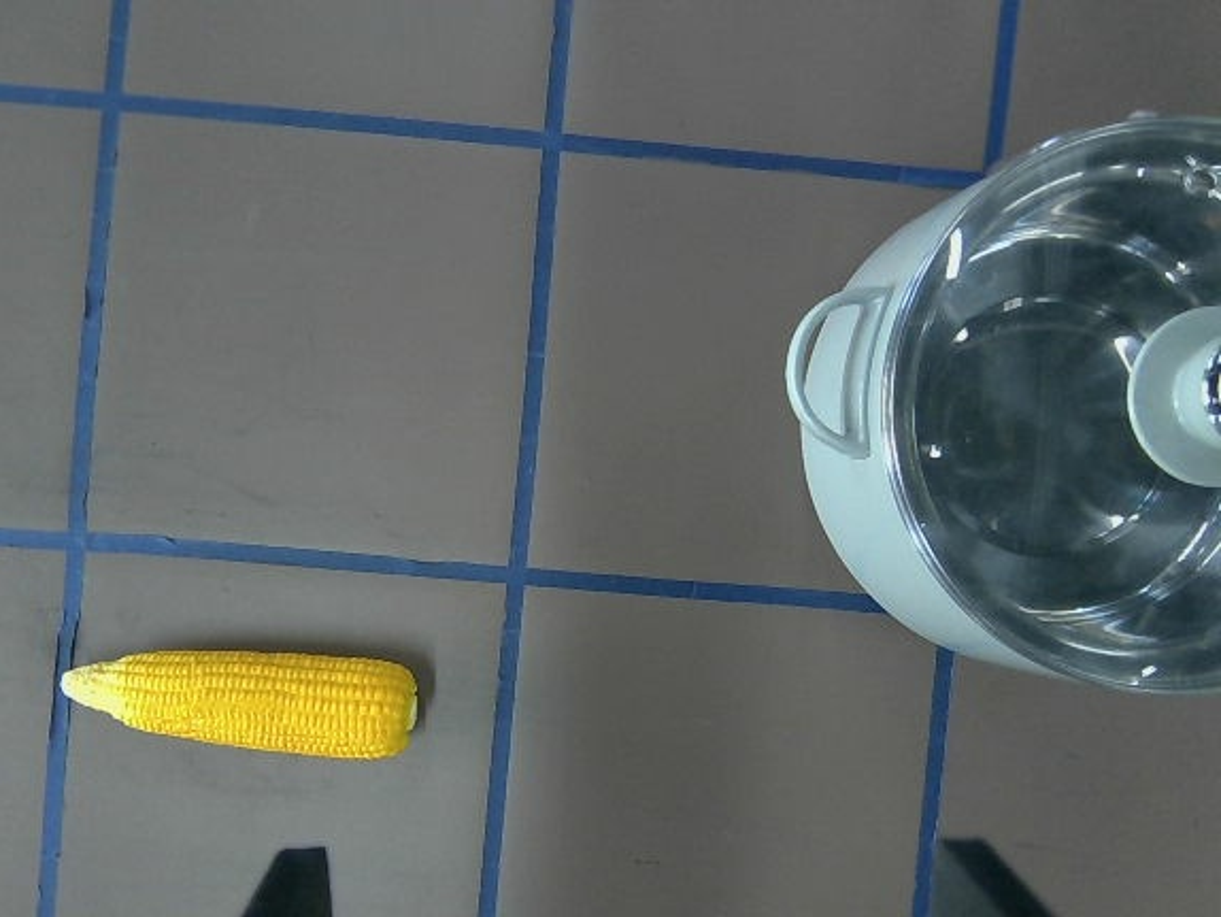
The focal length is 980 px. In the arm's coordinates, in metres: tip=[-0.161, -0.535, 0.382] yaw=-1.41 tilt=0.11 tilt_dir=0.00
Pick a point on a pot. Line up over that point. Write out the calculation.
Pot: at (1005, 388)
Spot straight below the gripper: (558, 619)
Offset right in the picture ≈ 0.228 m
Offset up in the picture ≈ 0.119 m
Picture right, in the arm's axes = (cos(yaw), sin(yaw)) = (cos(-1.41), sin(-1.41)) = (0.160, -0.987)
Picture up, in the arm's axes = (-sin(yaw), cos(yaw)) = (0.987, 0.160)
Move = offset right · picture right + offset up · picture up = 0.228 · (0.160, -0.987) + 0.119 · (0.987, 0.160) = (0.154, -0.206) m
Target = tip + move = (-0.161, -0.535) + (0.154, -0.206) = (-0.007, -0.741) m
Distance to move = √(0.154² + (-0.206)²) = 0.257 m
Lined up to begin with (within 0.02 m)? 0.257 ≥ 0.02, so no
